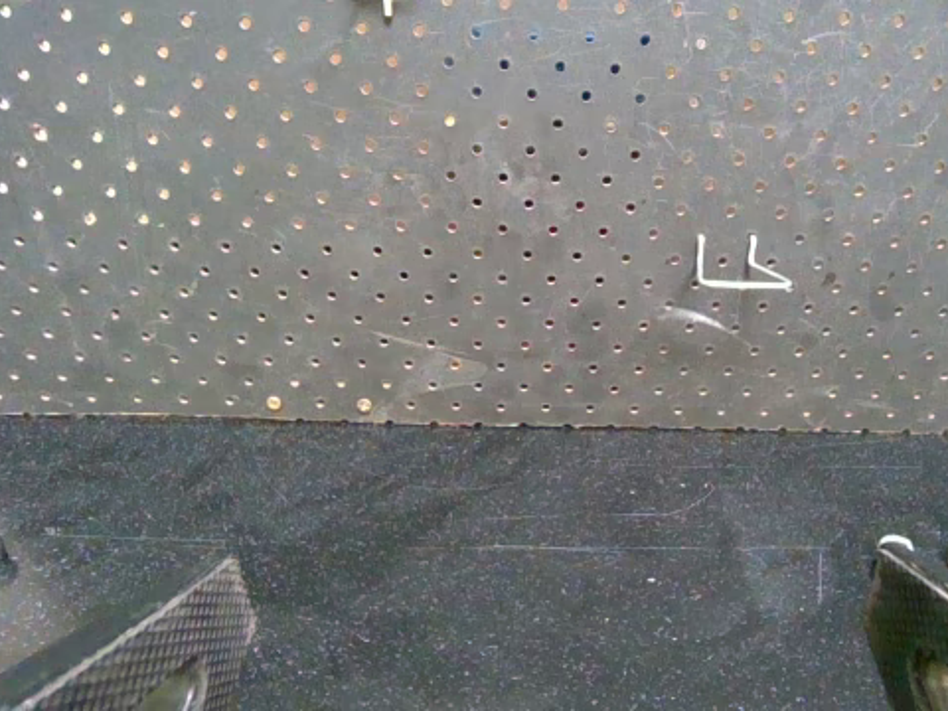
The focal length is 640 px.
- Can you tell me the distance from the gripper's fingers to the pegboard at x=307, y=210?
A. 0.147 m B. 0.276 m C. 0.078 m
- B
